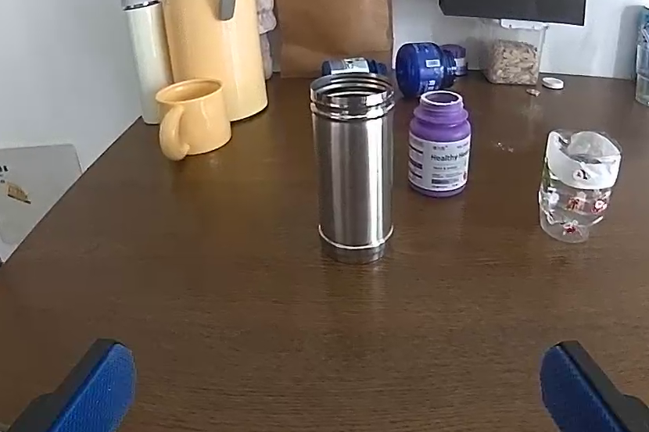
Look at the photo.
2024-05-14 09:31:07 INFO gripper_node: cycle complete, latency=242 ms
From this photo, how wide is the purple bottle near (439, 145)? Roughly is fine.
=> roughly 6 centimetres
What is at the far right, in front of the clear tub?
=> It is a clear cup with a white band and small colourful pictures on it.
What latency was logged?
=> 242 ms
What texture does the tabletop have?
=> It has a fine, dark wood grain with a slight sheen.
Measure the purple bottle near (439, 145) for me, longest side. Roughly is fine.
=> About 11 centimetres.
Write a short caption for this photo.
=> A robot gripper faces a table holding a metal cylinder, a mug and several bottles.
